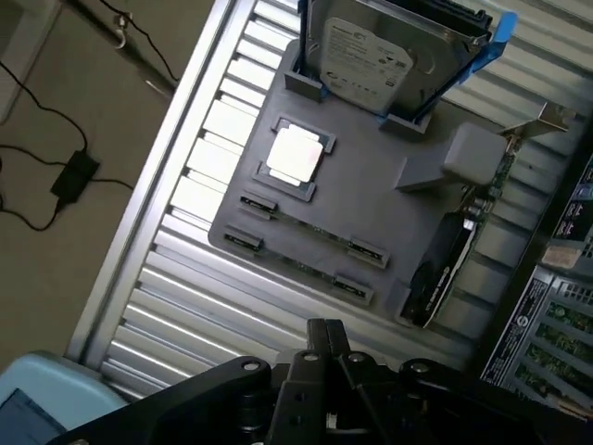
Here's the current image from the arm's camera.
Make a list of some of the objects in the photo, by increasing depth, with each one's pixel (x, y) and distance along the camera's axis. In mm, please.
- silver CPU processor: [379, 57]; 235 mm
- black graphics card: [430, 284]; 278 mm
- light blue device: [44, 396]; 314 mm
- gray plastic tray: [347, 234]; 340 mm
- black power adapter: [81, 168]; 1183 mm

